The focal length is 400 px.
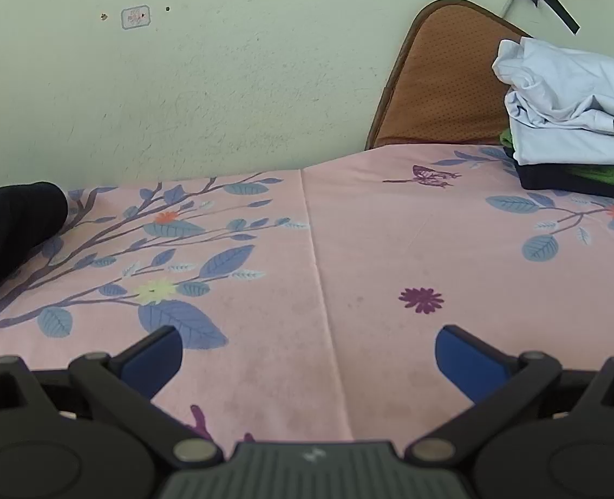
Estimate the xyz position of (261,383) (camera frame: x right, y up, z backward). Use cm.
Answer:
(-2.2, -6.4, -18.4)

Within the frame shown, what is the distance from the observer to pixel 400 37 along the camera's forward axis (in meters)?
0.41

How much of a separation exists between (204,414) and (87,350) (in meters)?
0.09

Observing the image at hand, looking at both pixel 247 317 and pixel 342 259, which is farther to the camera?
pixel 342 259

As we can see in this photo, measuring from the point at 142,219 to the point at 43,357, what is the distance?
198mm

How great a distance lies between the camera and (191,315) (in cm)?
23.3

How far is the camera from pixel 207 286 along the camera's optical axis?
260 millimetres

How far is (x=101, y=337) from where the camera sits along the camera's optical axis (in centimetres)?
21.6

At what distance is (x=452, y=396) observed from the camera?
0.543 feet

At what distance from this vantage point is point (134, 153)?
1.423ft

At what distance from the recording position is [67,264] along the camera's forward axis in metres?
0.30

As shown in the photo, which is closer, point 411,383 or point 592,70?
point 411,383

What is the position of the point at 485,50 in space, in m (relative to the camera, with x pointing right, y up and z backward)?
(0.216, 0.238, -0.410)

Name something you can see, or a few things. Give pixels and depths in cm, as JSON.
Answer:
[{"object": "brown cushion", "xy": [439, 79], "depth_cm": 42.3}, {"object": "pink floral sheet", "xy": [358, 242], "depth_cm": 29.0}]

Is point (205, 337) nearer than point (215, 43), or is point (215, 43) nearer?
point (205, 337)

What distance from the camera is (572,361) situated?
0.17m

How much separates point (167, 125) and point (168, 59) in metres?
0.08

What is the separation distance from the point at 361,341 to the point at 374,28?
0.36 metres
